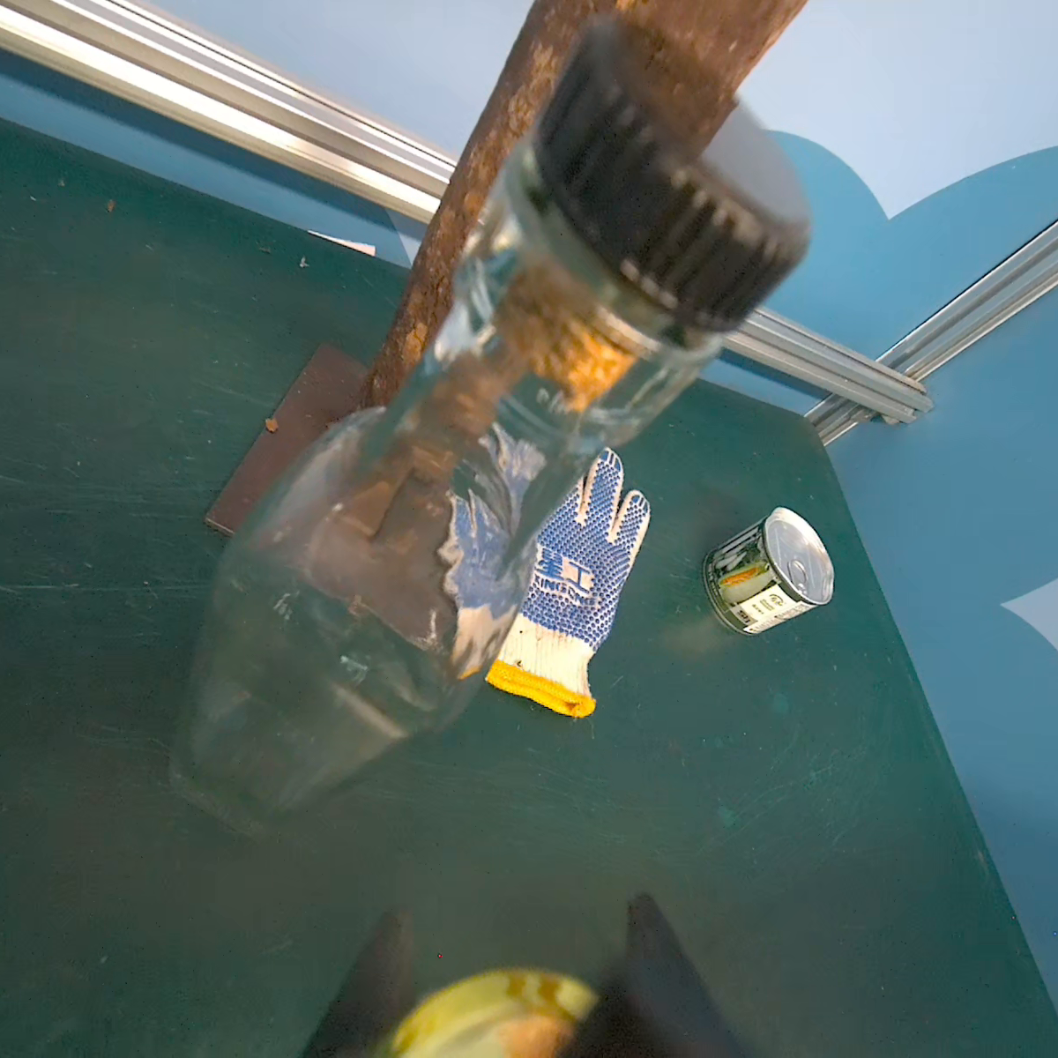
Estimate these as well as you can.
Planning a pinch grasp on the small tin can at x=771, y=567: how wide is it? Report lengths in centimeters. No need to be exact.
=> 9 cm
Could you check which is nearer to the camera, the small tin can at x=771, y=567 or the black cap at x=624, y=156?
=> the black cap
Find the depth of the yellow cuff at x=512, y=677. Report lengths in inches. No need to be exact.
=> 13 in
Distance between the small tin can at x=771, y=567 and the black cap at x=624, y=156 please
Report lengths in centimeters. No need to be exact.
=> 41 cm
